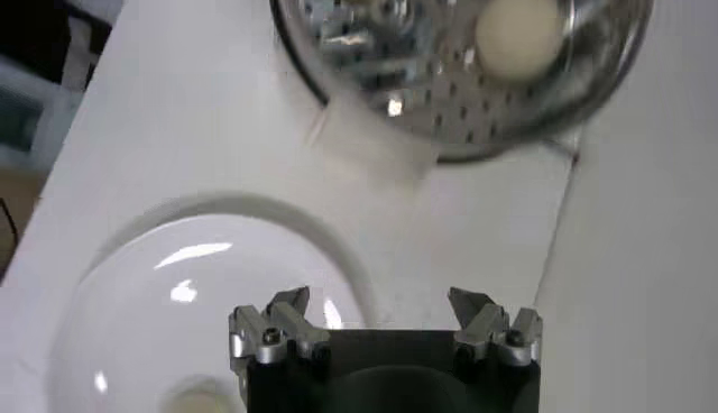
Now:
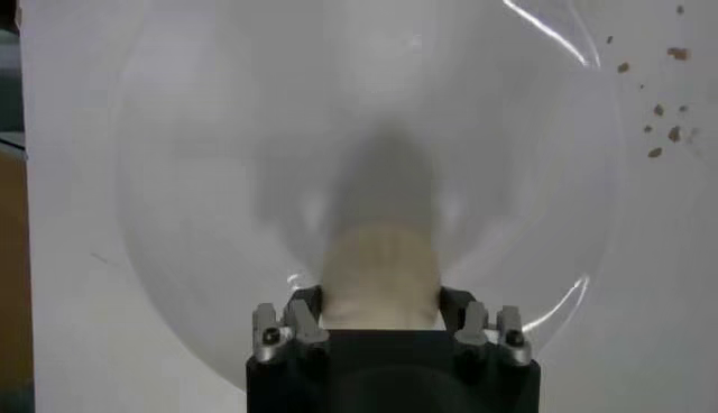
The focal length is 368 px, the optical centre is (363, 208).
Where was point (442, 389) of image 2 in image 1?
on the gripper
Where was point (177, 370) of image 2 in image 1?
out of view
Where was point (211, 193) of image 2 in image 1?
[120, 341]
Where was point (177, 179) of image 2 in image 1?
[102, 329]
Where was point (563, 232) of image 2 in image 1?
out of view
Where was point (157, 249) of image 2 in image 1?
[68, 370]
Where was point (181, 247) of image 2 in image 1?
[85, 371]
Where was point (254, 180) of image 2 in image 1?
[151, 340]
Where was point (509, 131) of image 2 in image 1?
hidden
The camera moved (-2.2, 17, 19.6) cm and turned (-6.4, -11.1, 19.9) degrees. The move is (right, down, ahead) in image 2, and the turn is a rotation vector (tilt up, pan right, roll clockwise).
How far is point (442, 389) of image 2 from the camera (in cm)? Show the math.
In image 1: it moves with the camera, so can't triangulate
Depth by eye ≈ 12.7 cm
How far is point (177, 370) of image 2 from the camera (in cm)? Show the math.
In image 1: out of view, so can't triangulate
Depth by eye ≈ 25.0 cm
